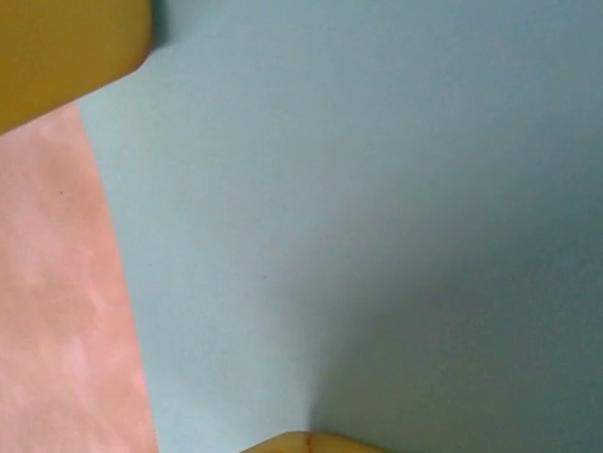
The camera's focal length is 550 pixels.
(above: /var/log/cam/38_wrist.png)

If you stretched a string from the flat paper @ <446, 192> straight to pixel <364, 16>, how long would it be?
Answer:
2.3 centimeters.
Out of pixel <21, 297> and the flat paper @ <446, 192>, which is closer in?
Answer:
The flat paper @ <446, 192>.
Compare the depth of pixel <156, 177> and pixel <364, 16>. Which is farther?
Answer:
Pixel <156, 177>.
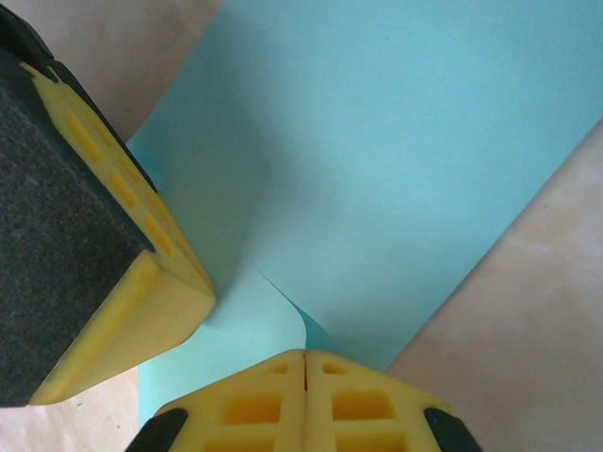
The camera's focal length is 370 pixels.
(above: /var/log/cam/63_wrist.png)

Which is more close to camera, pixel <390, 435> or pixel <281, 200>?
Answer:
Pixel <390, 435>.
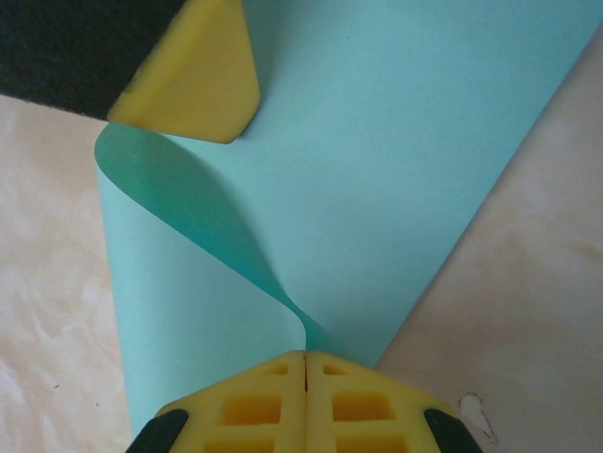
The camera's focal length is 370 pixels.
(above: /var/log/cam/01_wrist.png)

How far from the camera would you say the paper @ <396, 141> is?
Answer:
9.1 centimeters.
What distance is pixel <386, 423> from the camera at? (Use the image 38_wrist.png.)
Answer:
7.9 centimeters.
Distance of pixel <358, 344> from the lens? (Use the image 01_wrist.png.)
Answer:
9.2 centimeters.
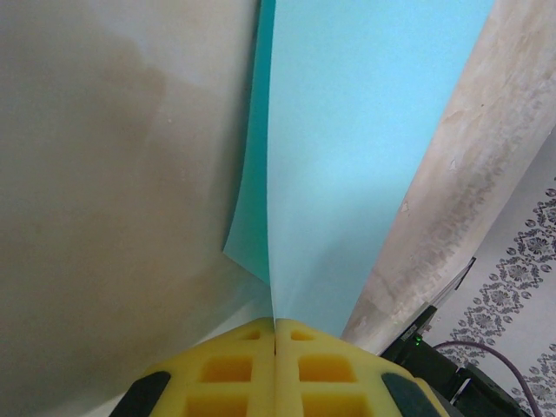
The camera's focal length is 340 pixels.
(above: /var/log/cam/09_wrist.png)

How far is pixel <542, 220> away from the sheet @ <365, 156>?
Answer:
62.5 centimeters.
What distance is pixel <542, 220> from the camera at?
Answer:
56.6 centimeters.
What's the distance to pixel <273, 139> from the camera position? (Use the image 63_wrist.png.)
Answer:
10.0 centimeters.
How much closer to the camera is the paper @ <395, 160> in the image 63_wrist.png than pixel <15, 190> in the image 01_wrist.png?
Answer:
3.4 centimeters.
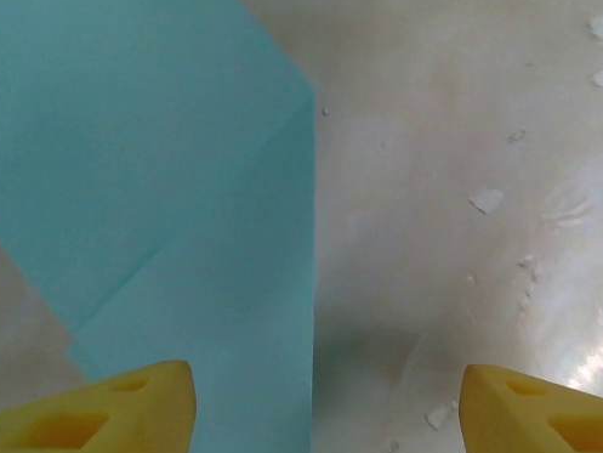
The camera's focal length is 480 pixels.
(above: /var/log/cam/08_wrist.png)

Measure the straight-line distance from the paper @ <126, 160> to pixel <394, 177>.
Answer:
7.3 centimeters.
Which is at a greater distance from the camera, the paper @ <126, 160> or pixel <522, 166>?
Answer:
The paper @ <126, 160>.
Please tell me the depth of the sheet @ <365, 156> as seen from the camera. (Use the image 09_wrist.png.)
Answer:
10.8 centimeters.
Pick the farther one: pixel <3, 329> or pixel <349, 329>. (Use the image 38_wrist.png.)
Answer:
Pixel <3, 329>.
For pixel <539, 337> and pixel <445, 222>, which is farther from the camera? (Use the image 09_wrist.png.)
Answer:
Pixel <539, 337>.
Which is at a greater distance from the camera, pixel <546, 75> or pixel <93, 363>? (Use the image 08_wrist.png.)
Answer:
Pixel <93, 363>.
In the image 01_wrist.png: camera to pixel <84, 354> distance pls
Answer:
11.5 centimeters.
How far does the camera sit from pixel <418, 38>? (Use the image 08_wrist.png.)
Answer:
11.4 centimeters.
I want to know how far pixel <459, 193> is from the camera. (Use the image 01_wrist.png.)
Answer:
8.7 centimeters.
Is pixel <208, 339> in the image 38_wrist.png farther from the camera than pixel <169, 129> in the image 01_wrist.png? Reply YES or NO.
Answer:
YES.
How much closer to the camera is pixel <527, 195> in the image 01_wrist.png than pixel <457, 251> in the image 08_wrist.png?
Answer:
3.2 centimeters.
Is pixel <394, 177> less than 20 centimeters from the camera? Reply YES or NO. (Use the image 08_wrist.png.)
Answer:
YES.
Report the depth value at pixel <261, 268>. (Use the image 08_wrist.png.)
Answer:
12.8 centimeters.
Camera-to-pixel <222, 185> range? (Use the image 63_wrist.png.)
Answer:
10.4 centimeters.
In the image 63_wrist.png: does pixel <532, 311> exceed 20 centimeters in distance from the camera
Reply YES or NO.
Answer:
NO.
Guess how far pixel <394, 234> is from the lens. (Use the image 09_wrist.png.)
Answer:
17.8 centimeters.
